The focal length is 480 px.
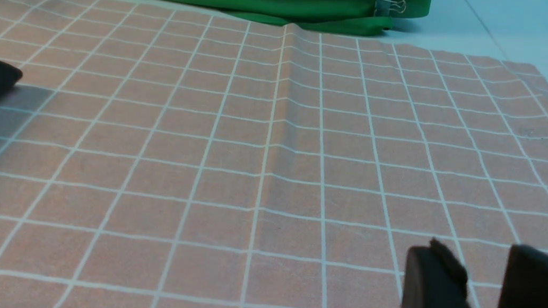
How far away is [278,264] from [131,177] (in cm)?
12.8

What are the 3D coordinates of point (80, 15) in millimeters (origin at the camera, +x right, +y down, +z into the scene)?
(-230, -166, 588)

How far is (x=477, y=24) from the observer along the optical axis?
700 millimetres

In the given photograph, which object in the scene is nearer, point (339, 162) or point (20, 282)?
point (20, 282)

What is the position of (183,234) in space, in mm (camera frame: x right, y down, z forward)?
(-57, 51, 307)

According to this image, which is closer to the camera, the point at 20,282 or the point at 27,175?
the point at 20,282

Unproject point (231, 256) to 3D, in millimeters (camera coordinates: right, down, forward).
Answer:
(-26, 63, 295)

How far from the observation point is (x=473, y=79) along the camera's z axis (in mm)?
538

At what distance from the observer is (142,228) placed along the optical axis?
30.8cm

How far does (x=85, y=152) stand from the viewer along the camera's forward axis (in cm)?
36.7

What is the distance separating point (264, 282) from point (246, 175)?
102mm

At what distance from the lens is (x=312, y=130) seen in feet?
1.380

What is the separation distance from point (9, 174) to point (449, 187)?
31.9 centimetres

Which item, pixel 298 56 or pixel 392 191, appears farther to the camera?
pixel 298 56

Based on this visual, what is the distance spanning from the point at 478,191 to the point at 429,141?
7.0 cm

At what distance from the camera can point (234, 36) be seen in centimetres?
57.7

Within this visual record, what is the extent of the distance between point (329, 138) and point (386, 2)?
0.314 metres

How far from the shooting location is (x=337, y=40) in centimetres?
60.0

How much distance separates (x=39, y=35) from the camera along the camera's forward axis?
1.742 feet

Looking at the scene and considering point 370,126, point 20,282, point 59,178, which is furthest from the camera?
point 370,126

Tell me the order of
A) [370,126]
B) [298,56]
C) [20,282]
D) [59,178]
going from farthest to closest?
[298,56], [370,126], [59,178], [20,282]

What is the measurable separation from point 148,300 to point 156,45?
0.343 m

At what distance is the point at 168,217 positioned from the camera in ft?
1.043
